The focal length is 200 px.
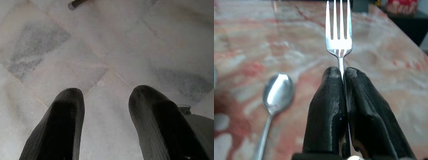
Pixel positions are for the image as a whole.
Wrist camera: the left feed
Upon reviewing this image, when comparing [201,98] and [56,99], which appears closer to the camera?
[56,99]

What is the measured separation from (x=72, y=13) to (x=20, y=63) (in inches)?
10.14

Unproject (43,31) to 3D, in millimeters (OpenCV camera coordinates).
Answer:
(-230, -174, 706)

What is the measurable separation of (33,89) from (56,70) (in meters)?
0.11

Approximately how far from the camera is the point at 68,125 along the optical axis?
64 mm

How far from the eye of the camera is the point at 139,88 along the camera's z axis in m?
0.10

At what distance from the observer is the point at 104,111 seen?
655 mm

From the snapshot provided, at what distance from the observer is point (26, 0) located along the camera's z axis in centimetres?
74.1

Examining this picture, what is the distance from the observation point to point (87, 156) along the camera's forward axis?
0.64 metres

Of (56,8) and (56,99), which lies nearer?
(56,99)

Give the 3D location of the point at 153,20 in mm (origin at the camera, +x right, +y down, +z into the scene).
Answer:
(153, -195, 670)

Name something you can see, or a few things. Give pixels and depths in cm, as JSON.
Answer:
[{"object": "tiled floor", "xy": [33, 50], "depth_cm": 70.2}]

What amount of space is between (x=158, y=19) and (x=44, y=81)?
1.440ft

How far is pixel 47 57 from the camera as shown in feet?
2.28

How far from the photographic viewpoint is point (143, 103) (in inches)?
3.31

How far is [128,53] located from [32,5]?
0.40 m

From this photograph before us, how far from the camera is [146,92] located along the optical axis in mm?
89

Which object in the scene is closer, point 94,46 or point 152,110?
point 152,110
